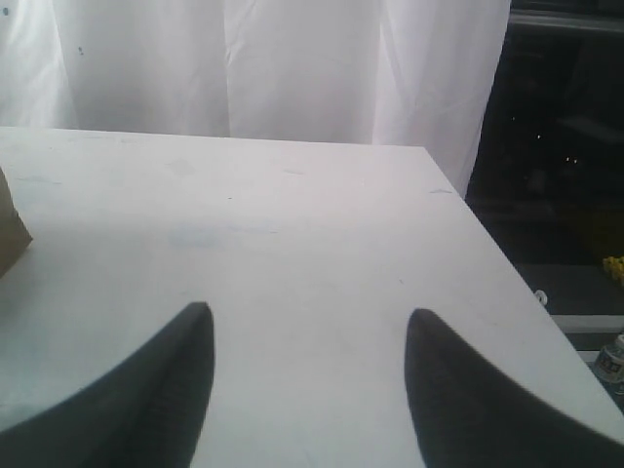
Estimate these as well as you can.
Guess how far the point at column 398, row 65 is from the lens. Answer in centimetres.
79.0cm.
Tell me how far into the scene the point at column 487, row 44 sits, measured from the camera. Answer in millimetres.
774mm.
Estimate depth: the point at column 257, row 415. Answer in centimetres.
30.8cm.
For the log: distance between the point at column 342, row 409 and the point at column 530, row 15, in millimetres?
979mm.
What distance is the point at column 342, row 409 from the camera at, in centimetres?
31.6cm.
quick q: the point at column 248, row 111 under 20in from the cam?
No.
